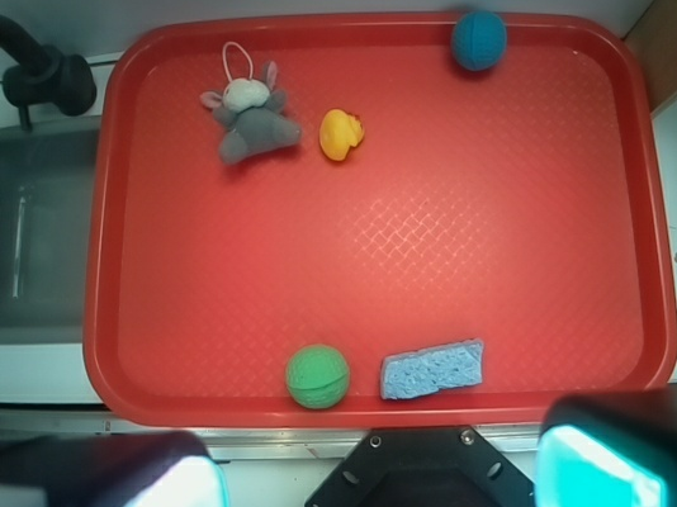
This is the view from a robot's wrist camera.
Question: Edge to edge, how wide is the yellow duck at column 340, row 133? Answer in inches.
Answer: About 1.3 in.

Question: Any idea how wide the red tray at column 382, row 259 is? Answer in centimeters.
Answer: About 41.3 cm.

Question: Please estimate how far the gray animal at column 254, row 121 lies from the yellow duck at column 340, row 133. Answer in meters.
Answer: About 0.058 m.

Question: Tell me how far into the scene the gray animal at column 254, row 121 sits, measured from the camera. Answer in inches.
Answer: About 10.8 in.

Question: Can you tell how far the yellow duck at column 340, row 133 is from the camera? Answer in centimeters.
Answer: About 28.8 cm.

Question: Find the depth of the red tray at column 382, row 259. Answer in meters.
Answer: About 0.301 m.

